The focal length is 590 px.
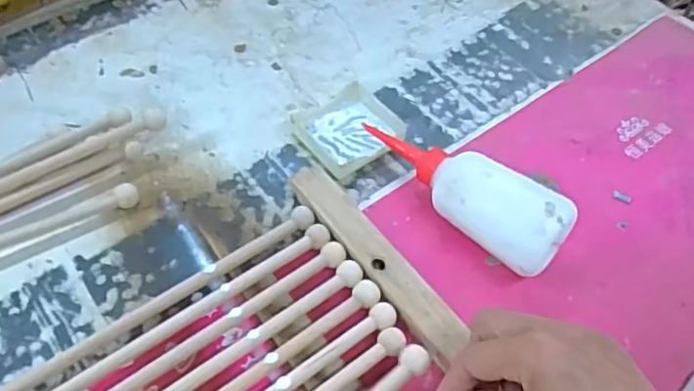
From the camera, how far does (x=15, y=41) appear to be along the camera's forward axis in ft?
1.83

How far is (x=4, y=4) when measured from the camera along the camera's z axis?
543mm

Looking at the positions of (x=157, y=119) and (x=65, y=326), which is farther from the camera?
(x=157, y=119)

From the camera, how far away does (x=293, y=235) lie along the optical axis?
0.45 m

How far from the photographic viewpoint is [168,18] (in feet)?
1.95

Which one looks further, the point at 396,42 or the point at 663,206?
the point at 396,42

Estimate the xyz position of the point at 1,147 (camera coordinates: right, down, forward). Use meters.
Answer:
(-0.281, -0.039, 0.484)

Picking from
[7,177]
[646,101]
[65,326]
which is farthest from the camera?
[646,101]

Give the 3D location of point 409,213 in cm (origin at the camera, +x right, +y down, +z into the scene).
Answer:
(5.0, 1.4, 47.6)

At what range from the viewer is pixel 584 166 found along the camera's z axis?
0.51m

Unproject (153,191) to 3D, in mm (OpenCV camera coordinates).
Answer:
(-153, -3, 473)

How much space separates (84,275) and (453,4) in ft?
1.47

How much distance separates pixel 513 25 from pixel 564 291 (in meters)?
0.30

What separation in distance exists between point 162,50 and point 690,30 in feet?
1.75

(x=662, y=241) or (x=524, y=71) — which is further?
(x=524, y=71)

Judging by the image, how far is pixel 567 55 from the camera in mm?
594

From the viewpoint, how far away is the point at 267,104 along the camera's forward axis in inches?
21.07

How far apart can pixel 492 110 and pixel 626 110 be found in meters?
0.13

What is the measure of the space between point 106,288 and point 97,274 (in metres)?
0.01

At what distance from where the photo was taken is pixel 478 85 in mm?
563

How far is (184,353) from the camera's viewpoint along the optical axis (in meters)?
0.40

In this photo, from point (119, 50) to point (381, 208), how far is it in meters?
0.30

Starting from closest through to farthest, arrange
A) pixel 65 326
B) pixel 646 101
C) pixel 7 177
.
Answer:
pixel 65 326
pixel 7 177
pixel 646 101
